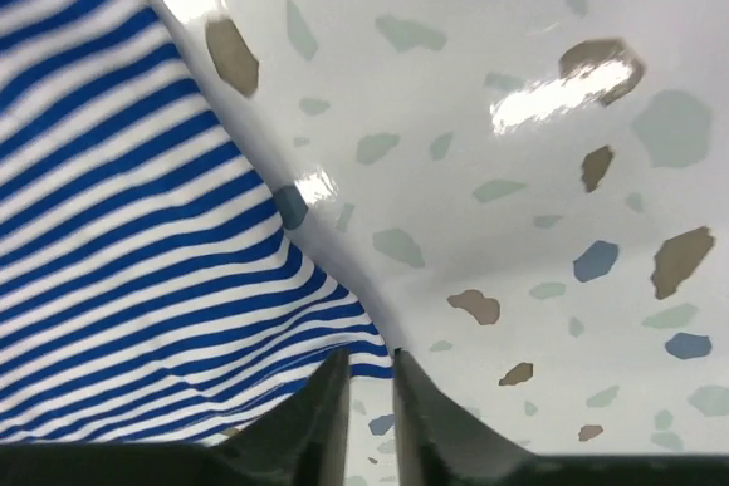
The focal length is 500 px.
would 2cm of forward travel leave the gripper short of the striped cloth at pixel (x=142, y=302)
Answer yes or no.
yes
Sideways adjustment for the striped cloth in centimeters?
left 8.7cm
